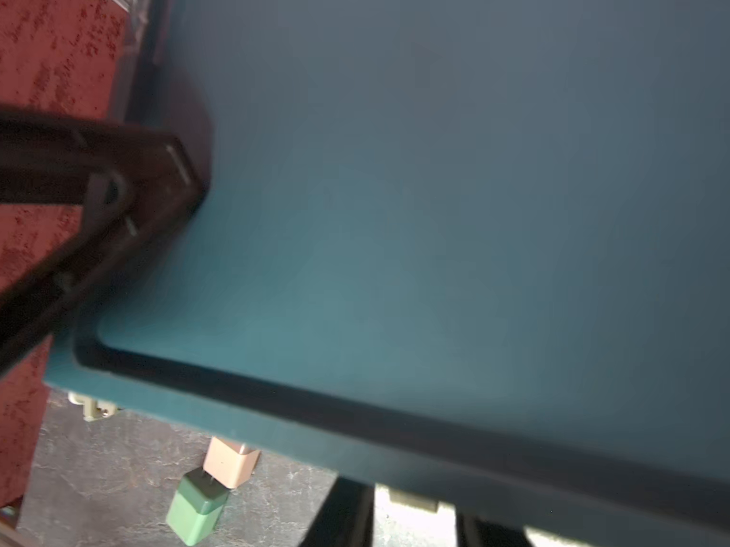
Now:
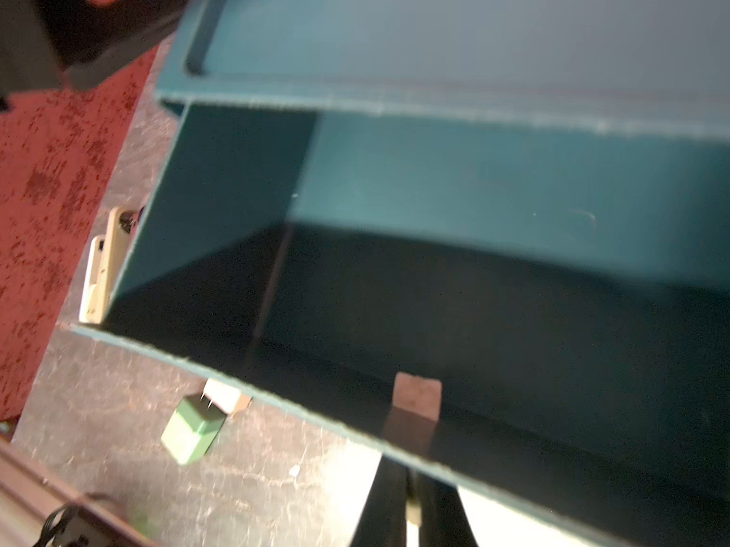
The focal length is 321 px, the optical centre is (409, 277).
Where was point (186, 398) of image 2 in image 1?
[187, 476]
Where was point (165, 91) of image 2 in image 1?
moved
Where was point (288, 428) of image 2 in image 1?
[295, 495]
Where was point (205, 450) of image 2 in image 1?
[213, 526]
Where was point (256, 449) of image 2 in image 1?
[265, 521]
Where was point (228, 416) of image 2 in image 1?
[231, 489]
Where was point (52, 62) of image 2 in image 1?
moved
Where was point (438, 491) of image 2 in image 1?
on the gripper
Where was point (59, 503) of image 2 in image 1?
out of view
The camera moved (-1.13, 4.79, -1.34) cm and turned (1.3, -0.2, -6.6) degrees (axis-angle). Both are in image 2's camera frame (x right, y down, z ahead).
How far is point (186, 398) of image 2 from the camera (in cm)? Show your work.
Match in image 1: (187, 476)
Lens distortion: small, but non-square pixels can throw off triangulation
Depth ~ 31.6 cm
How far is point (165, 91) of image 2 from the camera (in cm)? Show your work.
Match in image 1: it moved, so can't triangulate
Depth ~ 9.3 cm
